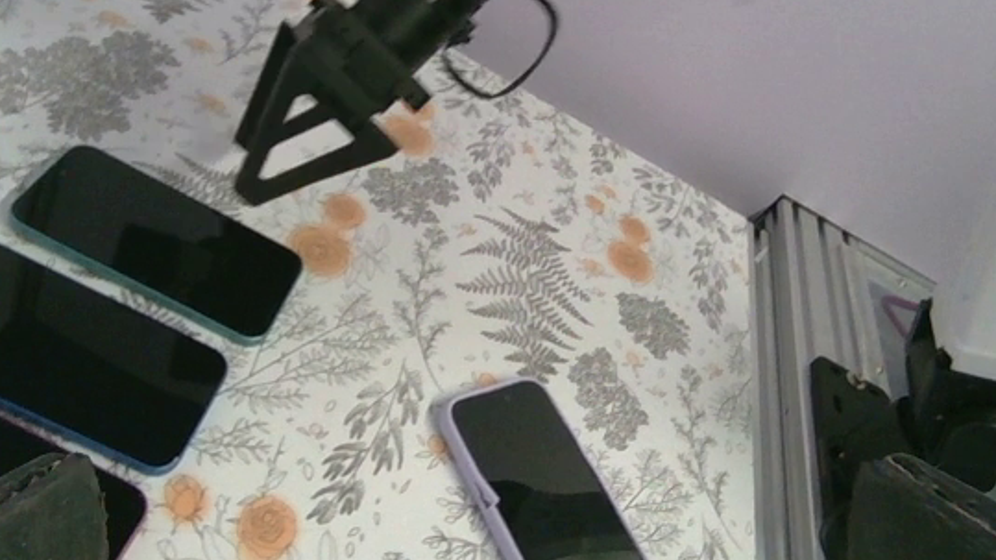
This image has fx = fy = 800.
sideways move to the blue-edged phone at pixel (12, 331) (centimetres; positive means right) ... -21.1
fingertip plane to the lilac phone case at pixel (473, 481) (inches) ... 9.7
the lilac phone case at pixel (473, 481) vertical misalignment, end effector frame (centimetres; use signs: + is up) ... -23.3
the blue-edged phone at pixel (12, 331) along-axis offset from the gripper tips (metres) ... 0.231
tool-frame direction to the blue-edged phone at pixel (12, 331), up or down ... down
